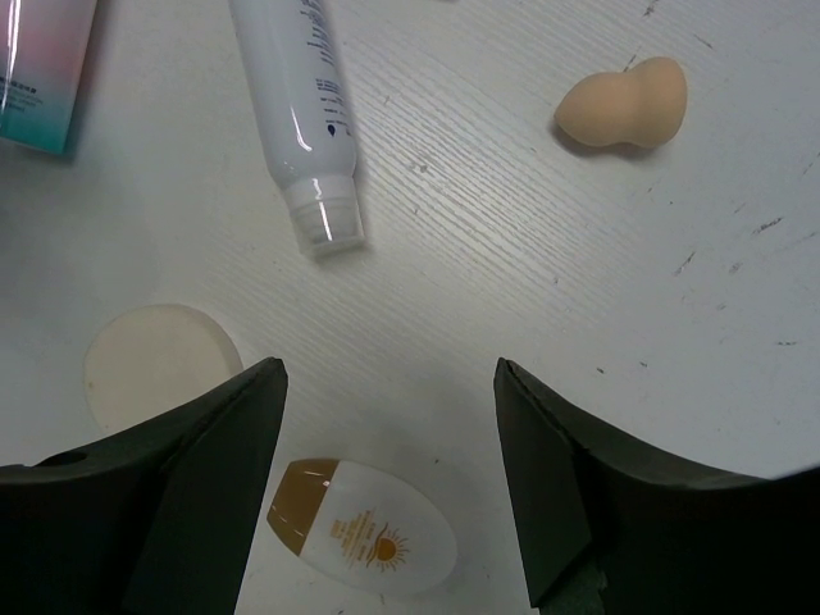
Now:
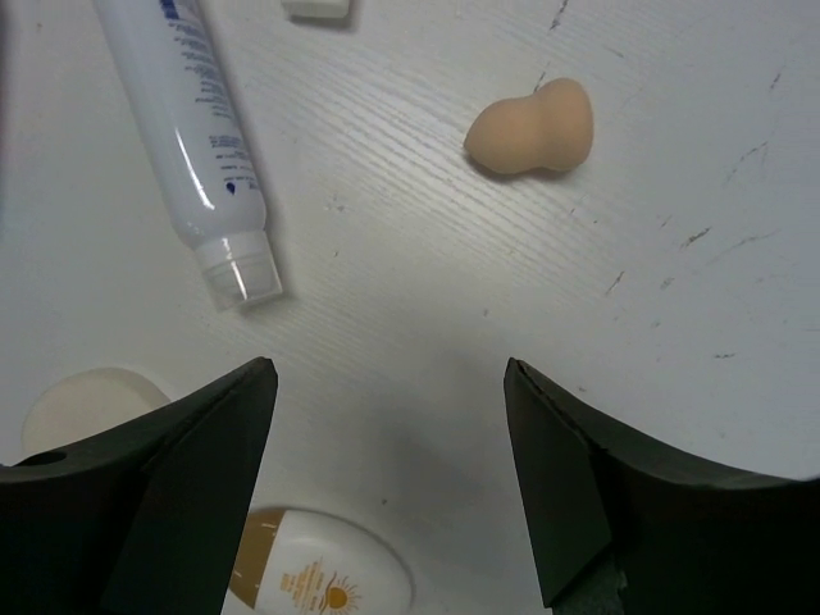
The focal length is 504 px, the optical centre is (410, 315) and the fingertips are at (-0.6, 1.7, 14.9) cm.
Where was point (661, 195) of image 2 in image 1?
[737, 182]
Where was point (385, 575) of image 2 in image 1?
[433, 532]
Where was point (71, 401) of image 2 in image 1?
[138, 332]
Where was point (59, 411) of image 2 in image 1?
[125, 340]
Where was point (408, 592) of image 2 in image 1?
[454, 550]
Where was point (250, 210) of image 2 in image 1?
[344, 155]
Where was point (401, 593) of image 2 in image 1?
[448, 551]
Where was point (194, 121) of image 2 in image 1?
[302, 62]
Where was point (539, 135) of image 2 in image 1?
[636, 105]
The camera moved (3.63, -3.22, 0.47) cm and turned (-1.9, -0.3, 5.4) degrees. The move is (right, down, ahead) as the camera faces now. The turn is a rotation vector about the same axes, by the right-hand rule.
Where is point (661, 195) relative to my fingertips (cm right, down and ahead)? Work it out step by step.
In image 1: (737, 182)
Lens distortion: small
With the camera's turn undone = (737, 182) rotated by (1.9, 0.3, -5.4) degrees = (729, 133)
Shift in x = 729 - 661 = 68 px
Pixels from centre = 729 - 410 = 319 px
Depth = (focal length * move right - pixels from centre * move ahead) / shift = (504 * 3.63 - 319 * 0.47) / 68 = (1829.52 - 149.93) / 68 = 1679.59 / 68 = 24.7 cm
Right of the camera: about 12.5 cm
Down from the camera: about -5.9 cm
Offset = (right, down, depth) - fingertips = (12.5, -5.9, 24.7) - (-0.6, 1.7, 14.9) = (13.1, -7.6, 9.8) cm
If I closed now, would that point be between the fingertips? no
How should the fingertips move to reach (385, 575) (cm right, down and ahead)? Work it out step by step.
In image 1: (433, 532)
Lens distortion: small
With the camera's turn undone = (433, 532) rotated by (1.9, 0.3, -5.4) degrees = (455, 509)
Shift in x = 455 - 385 = 70 px
Pixels from centre = 455 - 410 = 45 px
Depth = (focal length * move right - pixels from centre * move ahead) / shift = (504 * 3.63 - 45 * 0.47) / 70 = (1829.52 - 21.15) / 70 = 1808.37 / 70 = 25.8 cm
Right of the camera = (x - centre x) * depth / focal length = (385 - 410) * 25.8 / 504 = -1.3 cm
Down from the camera = (y - centre y) * depth / focal length = (575 - 315) * 25.8 / 504 = 13.3 cm
Offset = (right, down, depth) - fingertips = (-1.3, 13.3, 25.8) - (-0.6, 1.7, 14.9) = (-0.7, 11.6, 10.9) cm
If I closed now, would that point be between the fingertips? no
